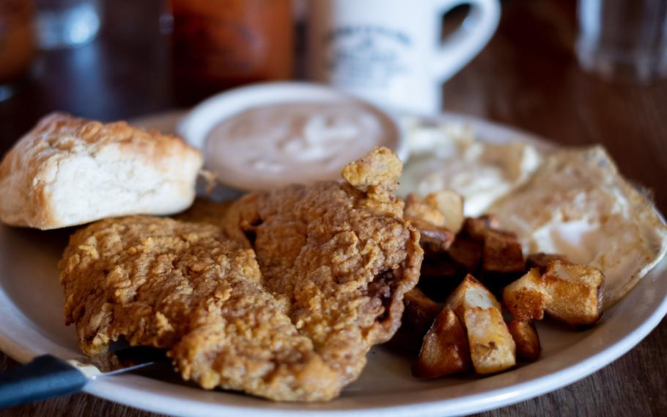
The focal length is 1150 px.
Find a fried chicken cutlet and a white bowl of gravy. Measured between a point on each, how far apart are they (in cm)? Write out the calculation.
Fried chicken cutlet: pixel (248, 296), depth ≈ 41.4 cm
White bowl of gravy: pixel (286, 133), depth ≈ 58.8 cm
Difference across the image ≈ 7.0 cm
Depth difference = 58.8 − 41.4 = 17.4 cm
Distance = √(difference across the image² + depth difference²) = √(7.0² + 17.4²) = 18.8 cm
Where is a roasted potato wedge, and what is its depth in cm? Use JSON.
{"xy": [483, 327], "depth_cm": 42.2}
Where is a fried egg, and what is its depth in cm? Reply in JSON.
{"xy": [465, 165], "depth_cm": 57.6}
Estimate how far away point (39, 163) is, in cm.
46.2
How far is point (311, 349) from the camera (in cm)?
39.5
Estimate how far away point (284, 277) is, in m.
0.435
